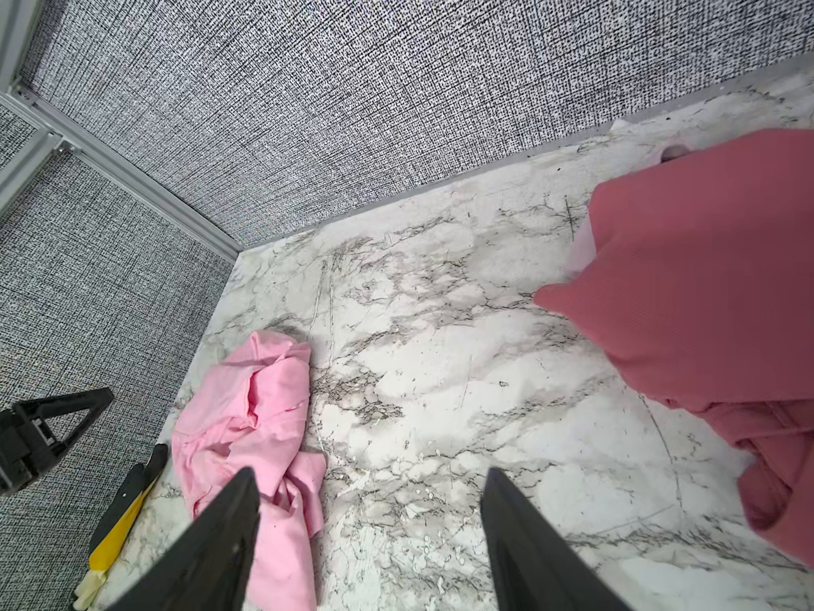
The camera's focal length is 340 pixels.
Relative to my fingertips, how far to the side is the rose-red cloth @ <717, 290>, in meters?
0.195 meters to the right.
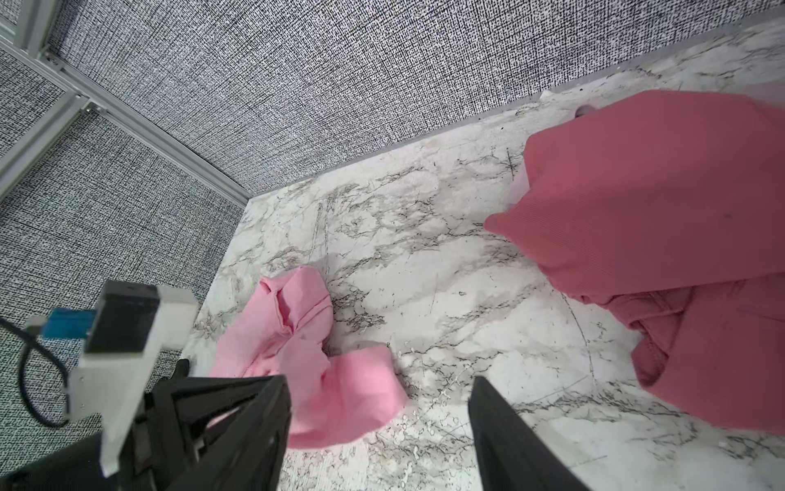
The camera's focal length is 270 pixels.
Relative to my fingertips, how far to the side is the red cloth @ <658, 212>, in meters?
0.195 meters to the right.
